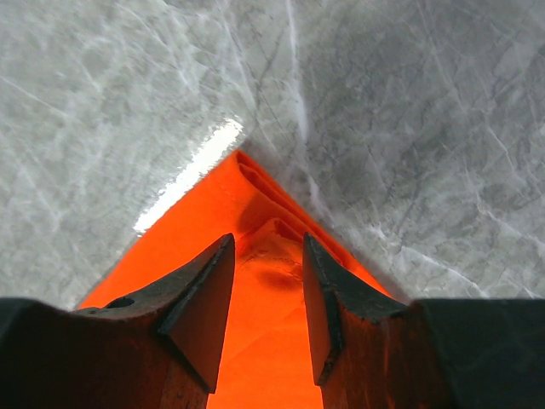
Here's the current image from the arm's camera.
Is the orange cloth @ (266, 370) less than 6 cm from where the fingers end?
no
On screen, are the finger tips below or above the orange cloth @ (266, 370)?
above
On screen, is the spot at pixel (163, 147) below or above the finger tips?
above
